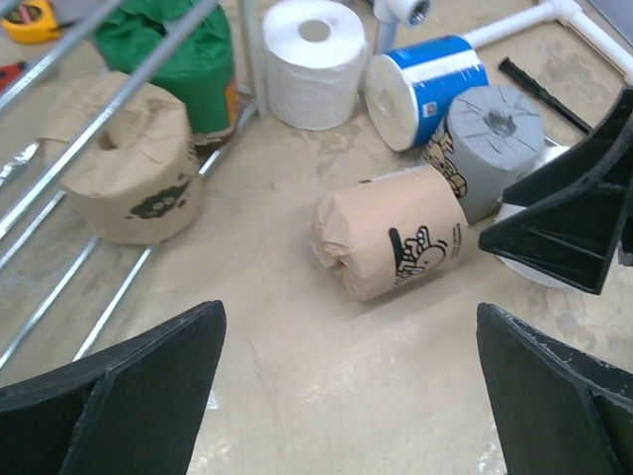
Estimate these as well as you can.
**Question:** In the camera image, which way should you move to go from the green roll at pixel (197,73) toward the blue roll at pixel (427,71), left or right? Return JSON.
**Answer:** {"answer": "right"}

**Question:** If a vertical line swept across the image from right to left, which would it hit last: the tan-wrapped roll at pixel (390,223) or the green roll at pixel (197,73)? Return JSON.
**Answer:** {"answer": "the green roll"}

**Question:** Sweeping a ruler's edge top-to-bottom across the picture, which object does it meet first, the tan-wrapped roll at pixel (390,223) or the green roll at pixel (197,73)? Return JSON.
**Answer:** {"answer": "the green roll"}

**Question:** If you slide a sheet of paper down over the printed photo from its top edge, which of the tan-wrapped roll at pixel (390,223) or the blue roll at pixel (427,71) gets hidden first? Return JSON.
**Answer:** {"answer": "the blue roll"}

